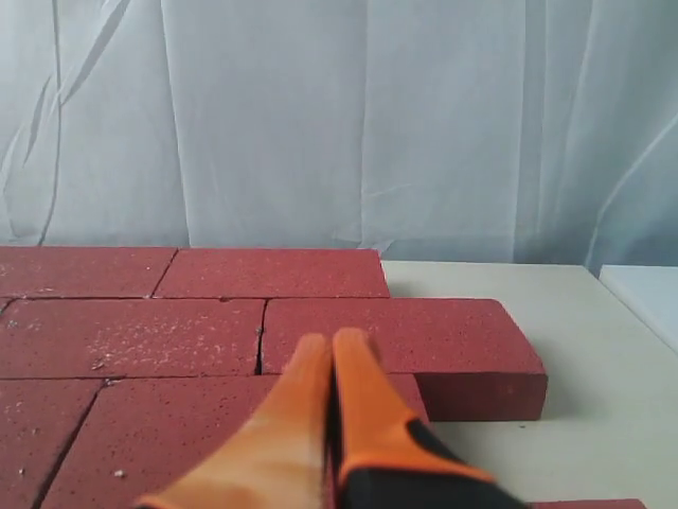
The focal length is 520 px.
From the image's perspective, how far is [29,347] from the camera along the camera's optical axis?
0.428 metres

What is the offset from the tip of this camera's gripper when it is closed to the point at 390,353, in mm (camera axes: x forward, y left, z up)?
(319, -44, -70)

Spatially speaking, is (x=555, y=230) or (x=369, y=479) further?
(x=555, y=230)

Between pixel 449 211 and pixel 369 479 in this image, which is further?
pixel 449 211

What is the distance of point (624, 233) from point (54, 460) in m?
0.720

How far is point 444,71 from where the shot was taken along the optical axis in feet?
2.080

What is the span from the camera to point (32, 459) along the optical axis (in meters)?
0.325

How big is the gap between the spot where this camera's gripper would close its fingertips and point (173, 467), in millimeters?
254

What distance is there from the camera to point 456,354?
441 mm

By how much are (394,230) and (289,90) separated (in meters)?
0.234

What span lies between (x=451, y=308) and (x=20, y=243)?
579mm

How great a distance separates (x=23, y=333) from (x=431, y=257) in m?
0.498

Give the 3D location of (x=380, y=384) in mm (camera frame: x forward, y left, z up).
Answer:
(92, -7, -27)

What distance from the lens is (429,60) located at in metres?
0.628

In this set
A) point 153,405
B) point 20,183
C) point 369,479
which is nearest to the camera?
point 369,479

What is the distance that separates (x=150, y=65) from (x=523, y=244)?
0.540m

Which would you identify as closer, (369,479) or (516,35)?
(369,479)

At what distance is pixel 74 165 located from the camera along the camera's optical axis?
26.43 inches

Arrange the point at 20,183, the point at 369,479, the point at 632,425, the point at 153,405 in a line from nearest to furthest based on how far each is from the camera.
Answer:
the point at 369,479 < the point at 153,405 < the point at 632,425 < the point at 20,183

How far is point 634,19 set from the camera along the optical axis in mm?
616

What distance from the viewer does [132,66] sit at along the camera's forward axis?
622 millimetres

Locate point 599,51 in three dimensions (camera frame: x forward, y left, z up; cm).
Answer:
(63.0, -31.1, 21.6)

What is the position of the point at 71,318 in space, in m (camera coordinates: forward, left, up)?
(0.468, 0.237, -0.077)

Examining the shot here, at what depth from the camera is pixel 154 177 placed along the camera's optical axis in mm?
678

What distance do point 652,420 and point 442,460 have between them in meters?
0.473

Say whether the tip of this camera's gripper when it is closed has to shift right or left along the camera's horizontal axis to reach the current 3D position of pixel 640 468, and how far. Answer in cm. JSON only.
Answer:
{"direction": "right", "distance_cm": 23.0}

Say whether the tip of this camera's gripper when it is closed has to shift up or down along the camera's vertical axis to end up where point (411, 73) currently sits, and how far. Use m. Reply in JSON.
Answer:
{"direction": "up", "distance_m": 0.224}
